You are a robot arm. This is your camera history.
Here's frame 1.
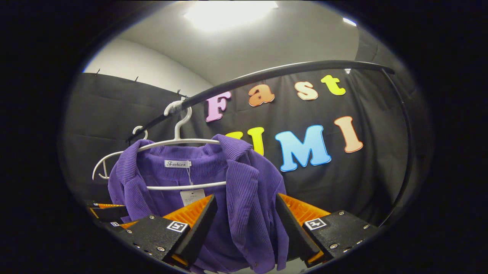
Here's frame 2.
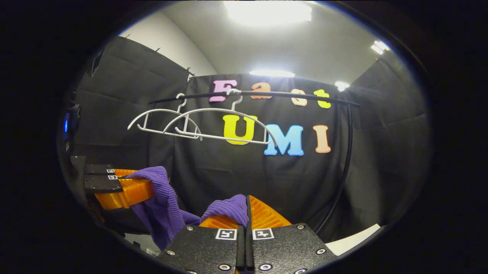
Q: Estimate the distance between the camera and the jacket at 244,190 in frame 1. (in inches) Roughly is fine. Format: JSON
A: {"answer_in": 6}
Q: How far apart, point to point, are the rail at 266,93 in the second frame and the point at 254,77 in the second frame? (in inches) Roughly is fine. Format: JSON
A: {"answer_in": 40}
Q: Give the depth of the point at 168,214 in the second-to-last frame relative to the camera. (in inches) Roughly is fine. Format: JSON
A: {"answer_in": 7}
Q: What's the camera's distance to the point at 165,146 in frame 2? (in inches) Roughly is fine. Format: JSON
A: {"answer_in": 40}
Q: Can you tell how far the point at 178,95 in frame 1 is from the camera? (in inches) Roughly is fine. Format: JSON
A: {"answer_in": 49}
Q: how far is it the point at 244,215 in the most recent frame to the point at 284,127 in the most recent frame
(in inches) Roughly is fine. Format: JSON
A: {"answer_in": 41}
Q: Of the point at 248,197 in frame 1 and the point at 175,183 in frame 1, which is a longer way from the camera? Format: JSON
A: {"answer": "point at 175,183 in frame 1"}
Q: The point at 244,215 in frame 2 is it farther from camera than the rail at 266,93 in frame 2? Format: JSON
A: {"answer": false}
